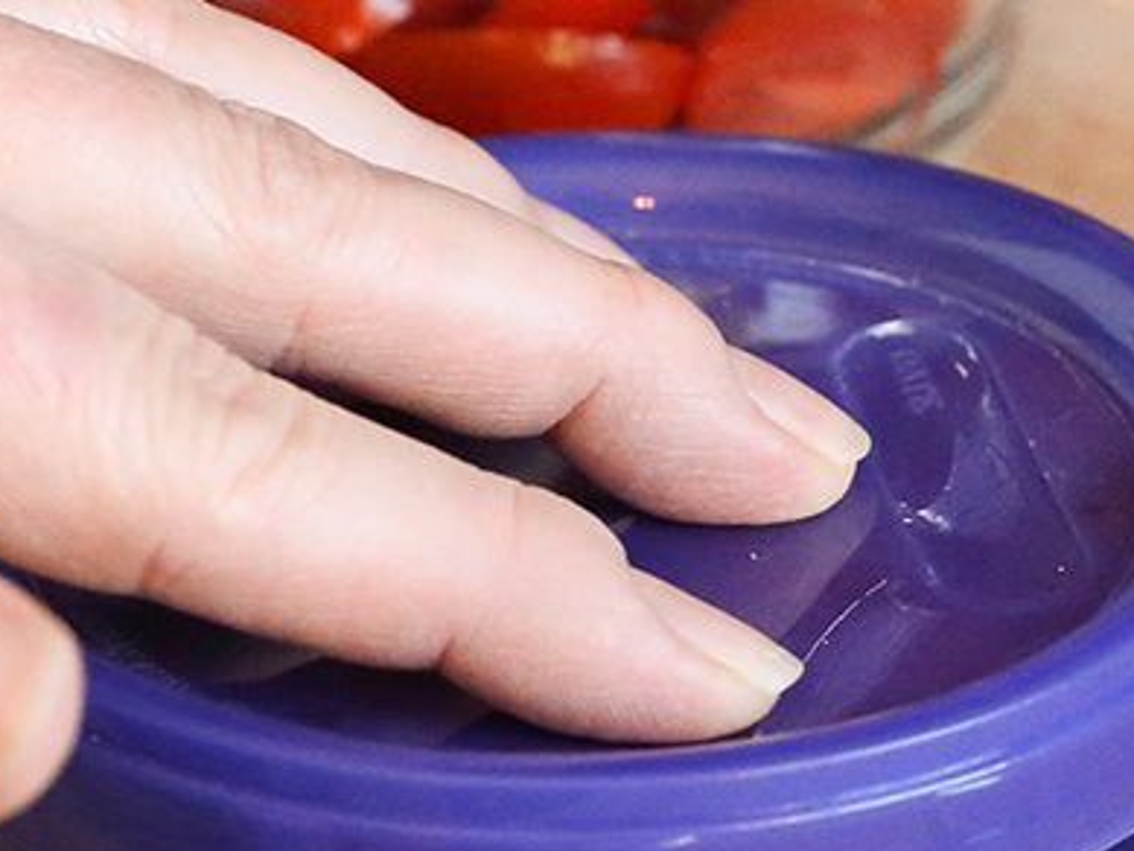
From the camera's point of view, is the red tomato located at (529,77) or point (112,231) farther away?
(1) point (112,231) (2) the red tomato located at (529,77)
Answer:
2
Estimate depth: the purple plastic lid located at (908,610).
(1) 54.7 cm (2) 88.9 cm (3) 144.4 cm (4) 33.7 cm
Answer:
4
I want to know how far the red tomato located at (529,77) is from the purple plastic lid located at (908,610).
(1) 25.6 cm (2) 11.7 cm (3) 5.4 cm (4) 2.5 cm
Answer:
2
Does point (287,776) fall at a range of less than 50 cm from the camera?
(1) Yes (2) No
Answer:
1
